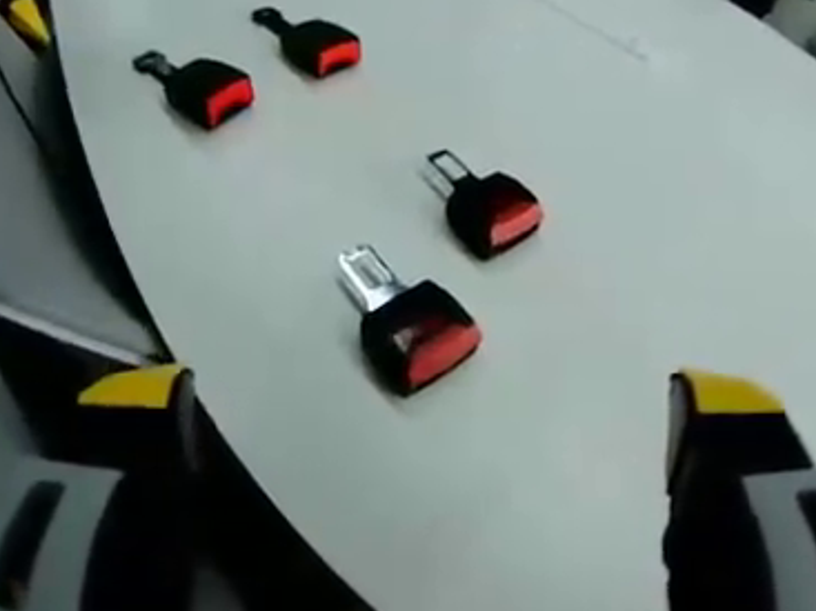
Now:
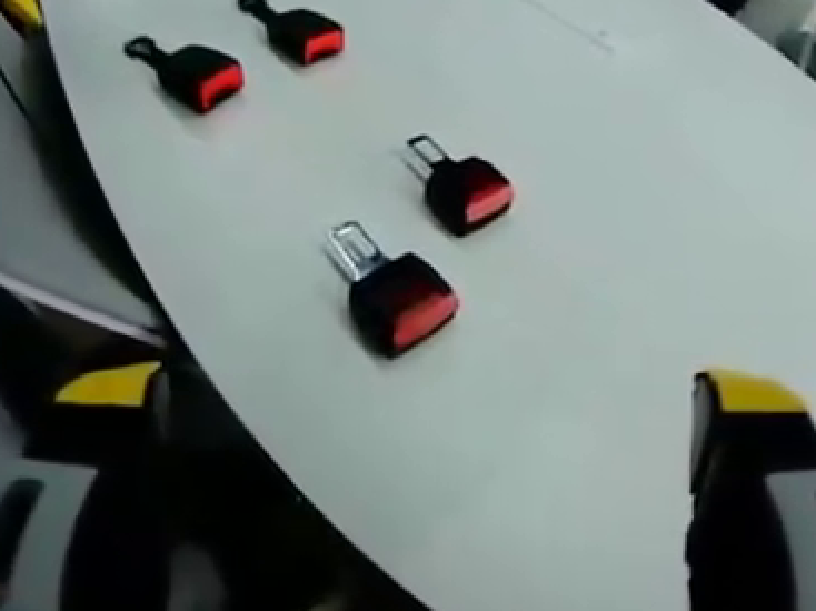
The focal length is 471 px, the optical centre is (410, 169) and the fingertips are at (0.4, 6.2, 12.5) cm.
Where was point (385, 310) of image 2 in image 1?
[400, 344]
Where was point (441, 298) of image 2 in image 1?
[462, 330]
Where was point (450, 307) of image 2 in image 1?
[471, 340]
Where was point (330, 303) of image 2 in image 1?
[340, 335]
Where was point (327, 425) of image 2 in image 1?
[334, 468]
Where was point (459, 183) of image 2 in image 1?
[483, 202]
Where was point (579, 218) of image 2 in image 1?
[612, 237]
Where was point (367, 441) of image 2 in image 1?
[377, 485]
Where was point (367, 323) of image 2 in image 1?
[381, 357]
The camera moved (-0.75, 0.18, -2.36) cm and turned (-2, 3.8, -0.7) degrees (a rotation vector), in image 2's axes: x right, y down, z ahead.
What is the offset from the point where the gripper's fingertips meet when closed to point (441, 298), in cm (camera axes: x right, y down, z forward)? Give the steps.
In image 1: (462, 330)
Lens distortion: too large to triangulate
Estimated depth ≈ 25.2 cm
Right of the camera ≈ 1.7 cm
Down from the camera ≈ 7.1 cm
Offset = (right, down, depth) - fingertips = (1.7, 7.1, 25.2) - (0.4, 6.2, 12.5) = (1.3, 0.9, 12.7) cm
If I closed now, would that point be between the fingertips? no
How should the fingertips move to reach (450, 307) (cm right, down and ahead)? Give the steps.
In image 1: (471, 340)
Lens distortion: too large to triangulate
Estimated depth ≈ 25.5 cm
Right of the camera ≈ 2.2 cm
Down from the camera ≈ 7.7 cm
Offset = (right, down, depth) - fingertips = (2.2, 7.7, 25.5) - (0.4, 6.2, 12.5) = (1.8, 1.5, 13.0) cm
If I closed now, would that point be between the fingertips? no
